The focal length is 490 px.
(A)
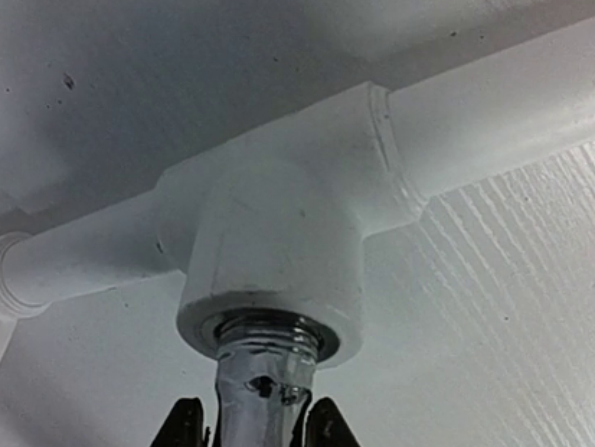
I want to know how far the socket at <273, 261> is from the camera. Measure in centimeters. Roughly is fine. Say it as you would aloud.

nine centimetres

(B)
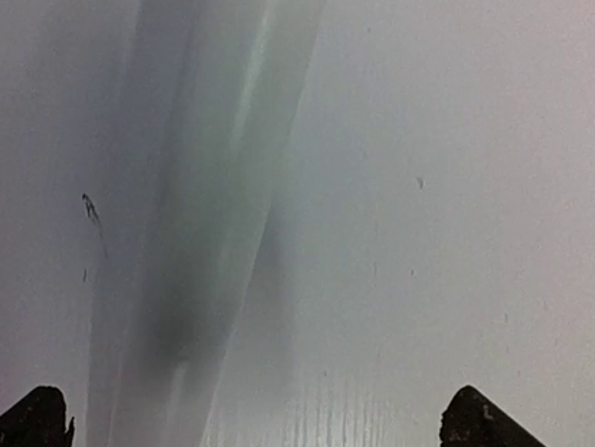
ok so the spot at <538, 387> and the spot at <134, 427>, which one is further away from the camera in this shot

the spot at <538, 387>

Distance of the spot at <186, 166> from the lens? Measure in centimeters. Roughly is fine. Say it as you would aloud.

twenty centimetres

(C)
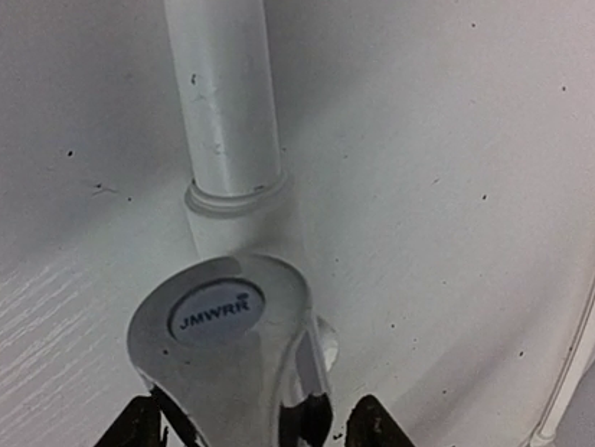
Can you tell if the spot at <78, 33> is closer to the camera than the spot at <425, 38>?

yes

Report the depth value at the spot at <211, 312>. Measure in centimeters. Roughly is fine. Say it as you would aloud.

eleven centimetres

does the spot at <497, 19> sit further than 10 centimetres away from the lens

yes

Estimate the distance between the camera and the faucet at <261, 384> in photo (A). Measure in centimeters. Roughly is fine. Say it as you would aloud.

eight centimetres

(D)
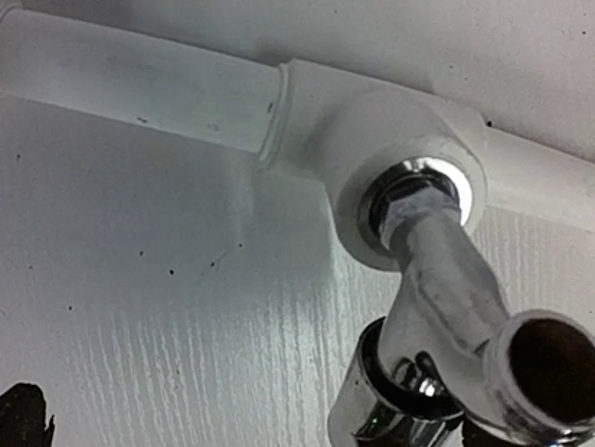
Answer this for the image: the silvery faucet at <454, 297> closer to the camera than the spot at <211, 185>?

yes

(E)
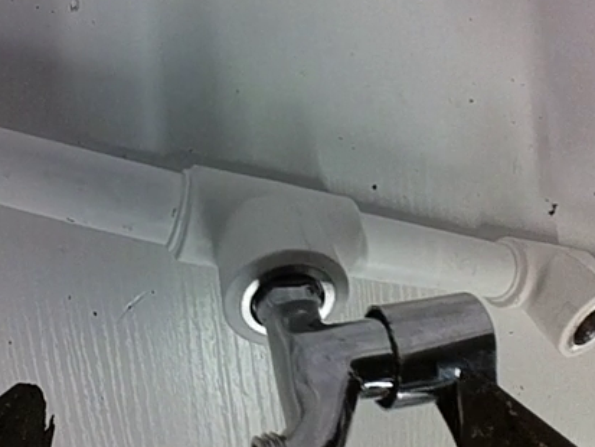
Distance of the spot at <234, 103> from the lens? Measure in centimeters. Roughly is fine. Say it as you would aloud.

nineteen centimetres

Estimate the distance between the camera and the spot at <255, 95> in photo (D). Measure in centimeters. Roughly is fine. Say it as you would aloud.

thirteen centimetres

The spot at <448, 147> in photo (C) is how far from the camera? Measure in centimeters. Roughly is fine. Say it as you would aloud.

twenty-three centimetres

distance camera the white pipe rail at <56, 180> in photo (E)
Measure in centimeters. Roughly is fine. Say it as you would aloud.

fourteen centimetres

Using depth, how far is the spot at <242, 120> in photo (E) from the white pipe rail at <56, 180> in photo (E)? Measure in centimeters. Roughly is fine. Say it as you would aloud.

eight centimetres

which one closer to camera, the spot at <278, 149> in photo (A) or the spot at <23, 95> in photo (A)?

the spot at <278, 149> in photo (A)

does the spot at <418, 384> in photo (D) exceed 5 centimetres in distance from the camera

yes

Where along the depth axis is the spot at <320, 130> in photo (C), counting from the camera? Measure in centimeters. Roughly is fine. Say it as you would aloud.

eighteen centimetres

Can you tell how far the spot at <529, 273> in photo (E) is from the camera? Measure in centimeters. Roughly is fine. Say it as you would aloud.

twenty-one centimetres

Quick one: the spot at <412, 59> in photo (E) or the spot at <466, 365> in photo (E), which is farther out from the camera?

the spot at <412, 59> in photo (E)

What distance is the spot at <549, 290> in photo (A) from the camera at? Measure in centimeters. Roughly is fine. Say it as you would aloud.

fourteen centimetres

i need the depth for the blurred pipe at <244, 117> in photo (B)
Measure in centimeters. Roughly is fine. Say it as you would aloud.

twenty-one centimetres

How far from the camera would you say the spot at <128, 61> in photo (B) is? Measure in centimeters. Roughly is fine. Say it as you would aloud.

twenty-one centimetres

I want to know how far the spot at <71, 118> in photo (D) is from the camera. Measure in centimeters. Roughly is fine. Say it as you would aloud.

fourteen centimetres

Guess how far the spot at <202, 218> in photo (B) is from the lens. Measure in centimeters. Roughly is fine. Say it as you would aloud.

twenty centimetres

